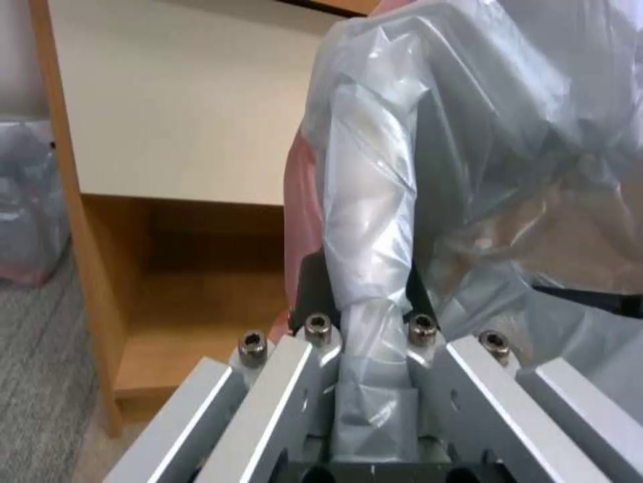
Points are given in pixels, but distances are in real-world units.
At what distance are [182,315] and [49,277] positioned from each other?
29.8 centimetres

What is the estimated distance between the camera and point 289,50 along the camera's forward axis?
11.13 inches

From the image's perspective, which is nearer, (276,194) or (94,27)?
(94,27)

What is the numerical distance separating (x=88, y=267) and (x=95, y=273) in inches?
0.47

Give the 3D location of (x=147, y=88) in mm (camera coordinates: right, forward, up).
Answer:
(-146, 271, 96)

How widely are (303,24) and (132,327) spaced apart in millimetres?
397

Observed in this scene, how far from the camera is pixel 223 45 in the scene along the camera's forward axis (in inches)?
10.62

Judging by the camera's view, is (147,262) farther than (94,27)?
Yes

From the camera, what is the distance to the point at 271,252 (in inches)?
26.39

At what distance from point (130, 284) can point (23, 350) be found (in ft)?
0.631

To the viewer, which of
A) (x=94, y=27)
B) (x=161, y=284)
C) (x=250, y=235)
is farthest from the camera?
(x=250, y=235)

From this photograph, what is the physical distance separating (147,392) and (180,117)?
0.911 feet

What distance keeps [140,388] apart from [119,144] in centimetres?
24.4

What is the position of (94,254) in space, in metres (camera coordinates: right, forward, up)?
(-0.235, 0.333, -0.010)

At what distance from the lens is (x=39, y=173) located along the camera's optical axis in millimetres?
652

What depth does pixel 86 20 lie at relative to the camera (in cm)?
24.3

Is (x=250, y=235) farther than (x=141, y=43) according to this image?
Yes

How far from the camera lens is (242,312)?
0.538 meters

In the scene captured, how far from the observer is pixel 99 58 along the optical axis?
0.255m

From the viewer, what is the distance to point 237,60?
0.277m

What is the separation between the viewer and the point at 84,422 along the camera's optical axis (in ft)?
1.433

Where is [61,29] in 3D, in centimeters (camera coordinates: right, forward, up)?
(-19.6, 24.3, 11.9)

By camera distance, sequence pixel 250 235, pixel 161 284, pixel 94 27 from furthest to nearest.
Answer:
pixel 250 235
pixel 161 284
pixel 94 27
